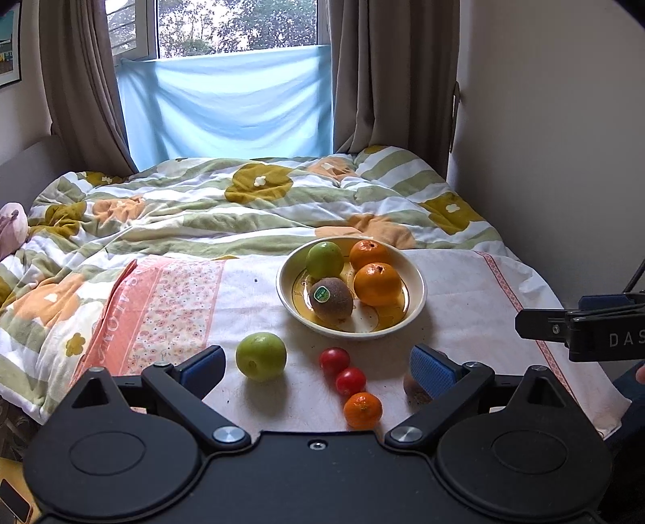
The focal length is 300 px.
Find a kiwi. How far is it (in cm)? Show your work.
Pixel: (332, 300)
Edge pixels: (319, 280), (344, 321)
Size in pixels = sqrt((344 - 319)**2 + (321 - 280)**2) = 48 px
Actual size ~ 5.7 cm
Distance from the camera = focal length * actual size / size in pixels = 300 * 5.7 / 48 = 35.6 cm
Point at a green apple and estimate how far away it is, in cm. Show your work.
Pixel: (324, 260)
Edge pixels: (305, 263), (344, 257)
Size in pixels = sqrt((344 - 305)**2 + (263 - 257)**2) = 39 px
Actual size ~ 5.4 cm
Distance from the camera = focal length * actual size / size in pixels = 300 * 5.4 / 39 = 41.5 cm
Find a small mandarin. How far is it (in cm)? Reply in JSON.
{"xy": [363, 409], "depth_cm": 26.2}
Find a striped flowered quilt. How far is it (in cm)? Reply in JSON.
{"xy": [241, 210], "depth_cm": 93.7}
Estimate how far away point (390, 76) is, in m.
1.072
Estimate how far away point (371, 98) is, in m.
1.133
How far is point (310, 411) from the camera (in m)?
0.290
